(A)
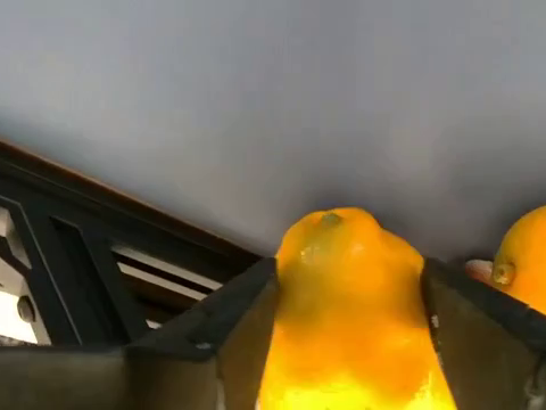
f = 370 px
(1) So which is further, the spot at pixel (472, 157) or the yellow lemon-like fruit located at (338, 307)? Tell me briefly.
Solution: The spot at pixel (472, 157), I'd say.
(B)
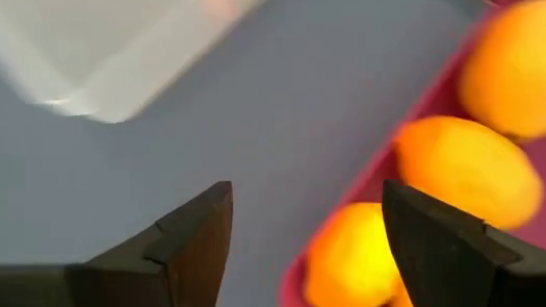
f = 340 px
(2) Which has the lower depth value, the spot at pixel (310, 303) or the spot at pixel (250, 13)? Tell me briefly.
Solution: The spot at pixel (310, 303) sits closer.
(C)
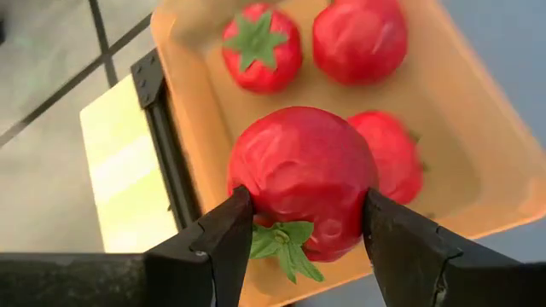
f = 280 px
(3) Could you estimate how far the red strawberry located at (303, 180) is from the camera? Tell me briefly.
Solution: Approximately 9.5cm.
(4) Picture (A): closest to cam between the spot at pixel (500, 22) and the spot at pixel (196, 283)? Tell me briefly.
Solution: Going with the spot at pixel (500, 22).
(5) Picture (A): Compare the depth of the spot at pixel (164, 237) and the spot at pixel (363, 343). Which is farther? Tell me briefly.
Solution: The spot at pixel (164, 237) is deeper.
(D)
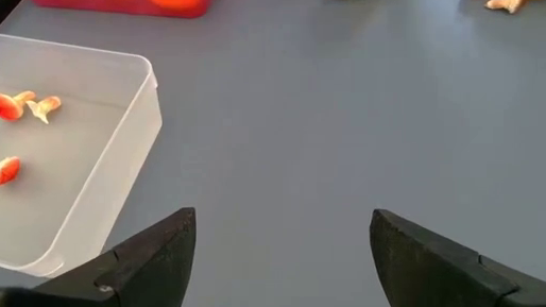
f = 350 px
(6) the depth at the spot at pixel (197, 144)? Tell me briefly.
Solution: Somewhere near 31.9cm.
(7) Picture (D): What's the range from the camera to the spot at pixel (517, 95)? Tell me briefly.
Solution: The camera is 35.4cm from the spot at pixel (517, 95).
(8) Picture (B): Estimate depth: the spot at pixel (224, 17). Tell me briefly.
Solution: It's 24.7cm away.
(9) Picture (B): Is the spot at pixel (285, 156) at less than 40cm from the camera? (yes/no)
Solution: yes
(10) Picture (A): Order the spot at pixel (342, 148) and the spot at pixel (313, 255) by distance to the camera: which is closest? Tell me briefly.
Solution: The spot at pixel (313, 255), I think.
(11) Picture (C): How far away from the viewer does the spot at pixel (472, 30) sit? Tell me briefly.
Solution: Estimated at 21.4cm.
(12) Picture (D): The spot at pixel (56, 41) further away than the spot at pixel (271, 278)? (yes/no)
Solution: yes
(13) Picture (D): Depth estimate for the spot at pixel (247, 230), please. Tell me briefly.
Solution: 27.3cm.
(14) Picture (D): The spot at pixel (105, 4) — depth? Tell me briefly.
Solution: 41.6cm or so.
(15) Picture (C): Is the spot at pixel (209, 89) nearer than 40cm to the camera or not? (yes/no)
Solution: yes
